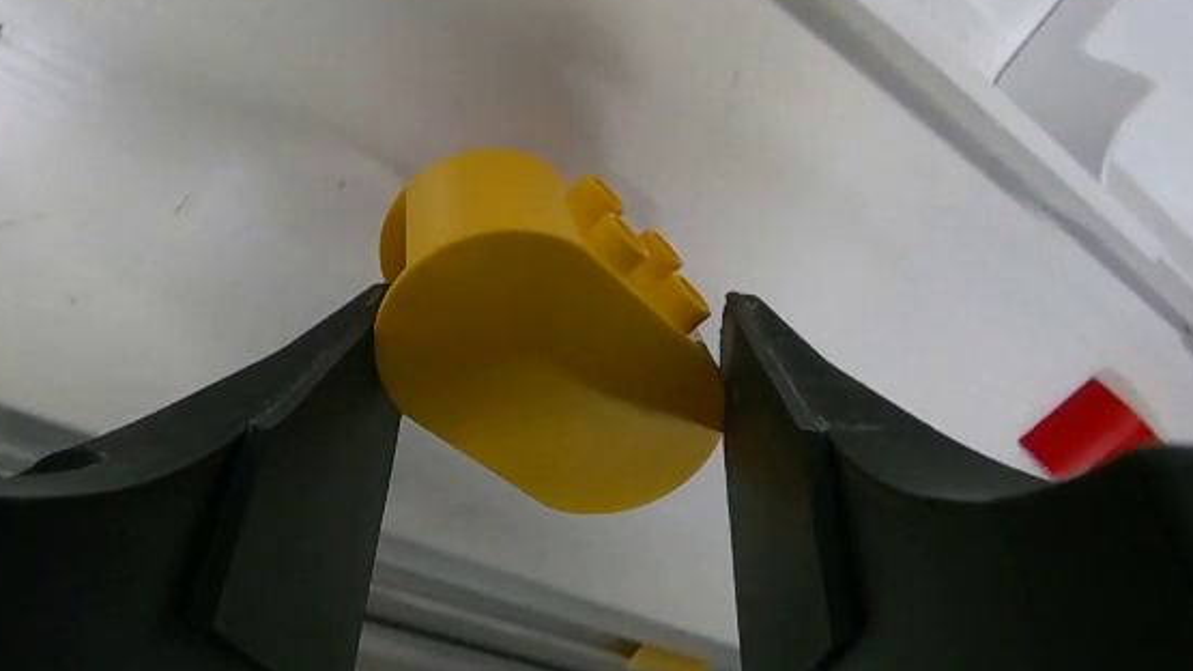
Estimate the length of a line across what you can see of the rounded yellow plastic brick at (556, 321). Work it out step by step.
Actual size ≈ 4.4 cm
Edges: (468, 455), (624, 220)
Size in the image = √((624 - 468)² + (455 - 220)²) = 282 px
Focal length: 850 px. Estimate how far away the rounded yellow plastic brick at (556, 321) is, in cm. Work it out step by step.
Distance = focal length · actual size / size in the image = 850 · 4.4 / 282 = 13.3 cm
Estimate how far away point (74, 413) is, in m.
0.180
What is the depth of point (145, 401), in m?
0.182
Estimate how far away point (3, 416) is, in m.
0.176
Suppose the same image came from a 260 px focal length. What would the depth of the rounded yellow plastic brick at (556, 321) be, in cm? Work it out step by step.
Distance = focal length · actual size / size in the image = 260 · 4.4 / 282 = 4.1 cm
